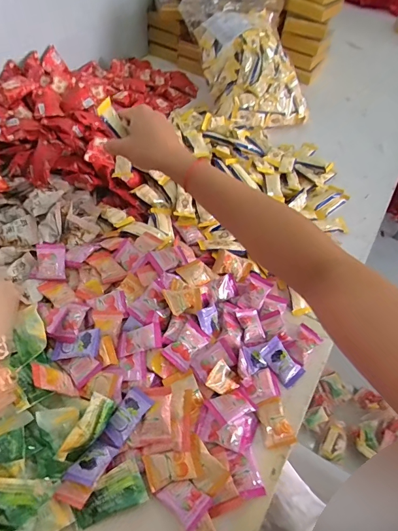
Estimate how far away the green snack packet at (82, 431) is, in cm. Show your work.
Edge pixels: (104, 395), (63, 461)
Real span ≈ 7.8 cm
Span in the image = sqrt((104 - 63)^2 + (461 - 395)^2) = 78 px
Focal length ≈ 360 px
Distance = focal length * real span / span in the image = 360 * 7.8 / 78 = 36.0 cm
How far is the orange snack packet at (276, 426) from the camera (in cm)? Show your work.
Edge pixels: (269, 399), (282, 447)
Real span ≈ 5.6 cm
Span in the image = sqrt((282 - 269)^2 + (447 - 399)^2) = 50 px
Distance = focal length * real span / span in the image = 360 * 5.6 / 50 = 40.3 cm
